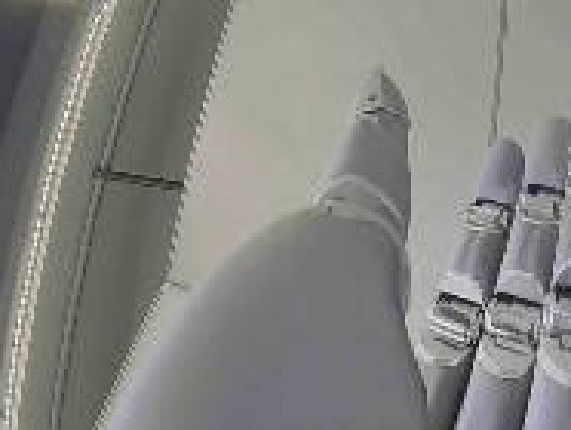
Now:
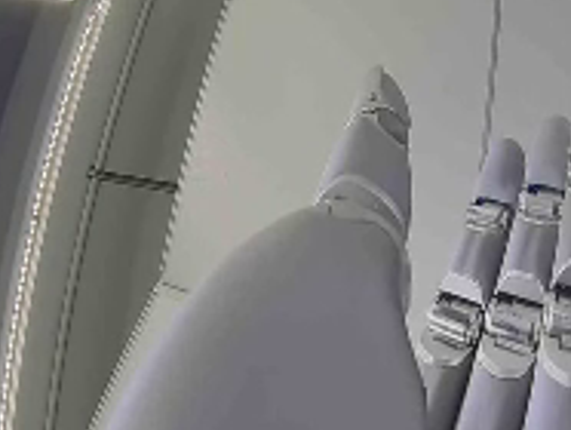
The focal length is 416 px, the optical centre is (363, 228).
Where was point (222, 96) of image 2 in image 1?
[229, 96]
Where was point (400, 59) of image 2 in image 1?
[404, 60]
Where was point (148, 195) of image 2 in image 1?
[155, 194]
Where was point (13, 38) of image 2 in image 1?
[20, 36]
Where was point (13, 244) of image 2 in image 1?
[19, 241]
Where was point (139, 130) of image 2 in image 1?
[145, 129]
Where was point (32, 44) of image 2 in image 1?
[38, 43]
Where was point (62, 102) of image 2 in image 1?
[69, 101]
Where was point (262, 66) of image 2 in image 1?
[269, 65]
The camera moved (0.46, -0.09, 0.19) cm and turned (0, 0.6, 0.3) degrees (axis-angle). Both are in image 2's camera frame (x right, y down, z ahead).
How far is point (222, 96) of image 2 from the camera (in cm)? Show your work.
In image 1: (229, 96)
Lens distortion: too large to triangulate
Depth by eye ~ 119.4 cm
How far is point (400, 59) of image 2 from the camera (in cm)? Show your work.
In image 1: (404, 60)
Lens distortion: too large to triangulate
Depth by eye ~ 104.5 cm
